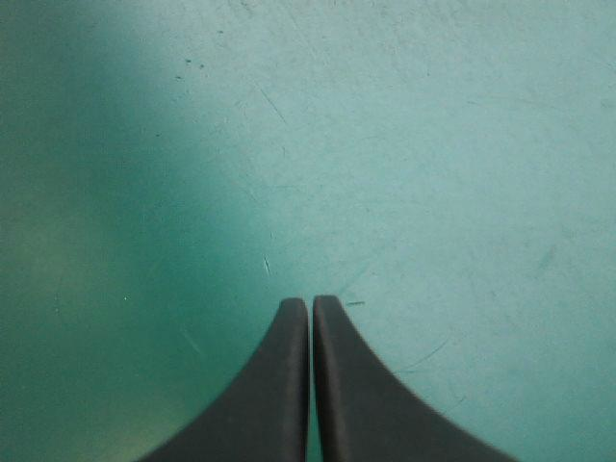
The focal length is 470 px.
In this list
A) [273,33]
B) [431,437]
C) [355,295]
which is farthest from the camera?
[273,33]

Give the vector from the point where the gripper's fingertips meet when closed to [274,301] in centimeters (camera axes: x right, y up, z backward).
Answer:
(-1.7, -1.8, -13.1)

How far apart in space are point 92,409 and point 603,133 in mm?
308

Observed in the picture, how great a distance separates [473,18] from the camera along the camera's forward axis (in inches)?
11.98

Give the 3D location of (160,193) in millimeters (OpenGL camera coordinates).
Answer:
(-85, 8, -281)

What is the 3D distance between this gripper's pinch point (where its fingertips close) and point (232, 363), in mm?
136

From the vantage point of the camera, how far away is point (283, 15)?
321 mm

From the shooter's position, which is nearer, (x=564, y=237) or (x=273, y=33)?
(x=564, y=237)

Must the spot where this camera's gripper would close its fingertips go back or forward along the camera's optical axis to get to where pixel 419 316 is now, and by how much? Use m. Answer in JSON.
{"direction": "forward", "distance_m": 0.121}

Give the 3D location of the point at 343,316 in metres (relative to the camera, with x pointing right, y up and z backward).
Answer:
(0.009, -0.024, -0.104)

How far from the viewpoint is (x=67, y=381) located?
24.7cm

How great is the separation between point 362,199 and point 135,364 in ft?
0.49

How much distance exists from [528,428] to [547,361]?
0.03m

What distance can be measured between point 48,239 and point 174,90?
11.7cm

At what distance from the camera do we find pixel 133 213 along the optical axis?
278 mm

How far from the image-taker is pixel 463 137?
274mm

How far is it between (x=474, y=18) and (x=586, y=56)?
0.07 meters

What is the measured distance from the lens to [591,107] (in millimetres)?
274

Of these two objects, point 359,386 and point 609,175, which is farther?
point 609,175

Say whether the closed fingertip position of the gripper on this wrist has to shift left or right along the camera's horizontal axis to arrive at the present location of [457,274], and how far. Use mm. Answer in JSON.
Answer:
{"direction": "right", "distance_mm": 77}

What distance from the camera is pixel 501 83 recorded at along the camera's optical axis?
285 millimetres

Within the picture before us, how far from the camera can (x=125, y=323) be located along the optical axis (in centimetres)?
25.5

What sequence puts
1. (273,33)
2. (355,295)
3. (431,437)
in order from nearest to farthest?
(431,437)
(355,295)
(273,33)

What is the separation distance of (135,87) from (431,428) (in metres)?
0.30

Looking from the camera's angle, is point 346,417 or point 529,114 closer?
point 346,417

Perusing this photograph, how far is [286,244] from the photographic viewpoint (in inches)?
10.29

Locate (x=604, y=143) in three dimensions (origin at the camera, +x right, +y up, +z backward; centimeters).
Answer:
(16.5, 3.5, -26.5)
